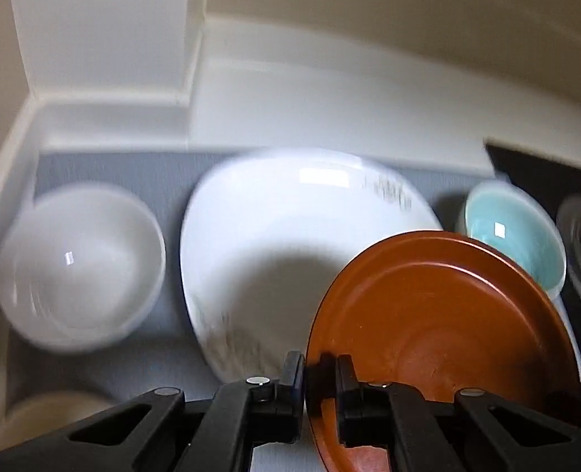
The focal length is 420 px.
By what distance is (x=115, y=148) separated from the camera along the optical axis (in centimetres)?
35.5

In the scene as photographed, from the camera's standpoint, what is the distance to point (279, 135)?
41.8 centimetres

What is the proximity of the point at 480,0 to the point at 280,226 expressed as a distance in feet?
1.221

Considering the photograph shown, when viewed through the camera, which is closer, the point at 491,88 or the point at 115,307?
the point at 115,307

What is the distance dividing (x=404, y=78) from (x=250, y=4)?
8.52 inches

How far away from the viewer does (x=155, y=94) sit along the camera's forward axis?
1.139 feet

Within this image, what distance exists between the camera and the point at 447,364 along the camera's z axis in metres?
0.180

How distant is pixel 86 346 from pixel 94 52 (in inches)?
9.22

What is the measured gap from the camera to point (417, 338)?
181 mm

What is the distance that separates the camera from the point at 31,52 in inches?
10.94

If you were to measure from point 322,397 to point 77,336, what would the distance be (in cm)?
19.4

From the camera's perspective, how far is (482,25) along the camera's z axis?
44.3cm

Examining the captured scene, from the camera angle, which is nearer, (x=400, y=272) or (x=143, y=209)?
(x=400, y=272)

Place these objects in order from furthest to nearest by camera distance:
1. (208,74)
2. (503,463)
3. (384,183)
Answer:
(208,74) → (384,183) → (503,463)

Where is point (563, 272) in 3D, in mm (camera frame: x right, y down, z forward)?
(255, 31, 331)

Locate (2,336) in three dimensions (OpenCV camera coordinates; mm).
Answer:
(-216, 70, 251)

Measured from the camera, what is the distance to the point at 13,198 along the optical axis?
0.276m

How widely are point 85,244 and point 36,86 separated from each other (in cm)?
16.2

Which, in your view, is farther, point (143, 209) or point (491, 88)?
point (491, 88)

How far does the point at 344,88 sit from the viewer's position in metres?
0.485

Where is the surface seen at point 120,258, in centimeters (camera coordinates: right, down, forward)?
(-12.6, 1.5, 29.0)

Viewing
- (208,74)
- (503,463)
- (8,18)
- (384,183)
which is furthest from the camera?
(208,74)

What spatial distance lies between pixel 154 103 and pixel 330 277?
217 mm
